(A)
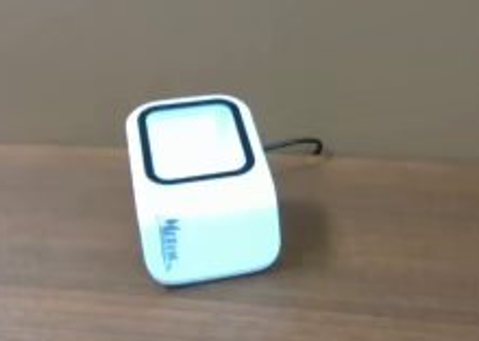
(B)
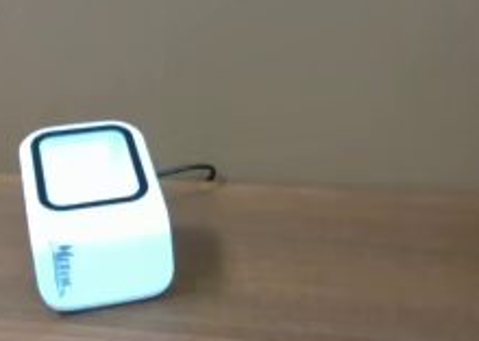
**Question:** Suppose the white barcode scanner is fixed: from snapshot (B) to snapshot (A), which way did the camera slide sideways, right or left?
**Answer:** Left

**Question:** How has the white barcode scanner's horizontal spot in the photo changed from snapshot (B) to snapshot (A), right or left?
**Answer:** Right

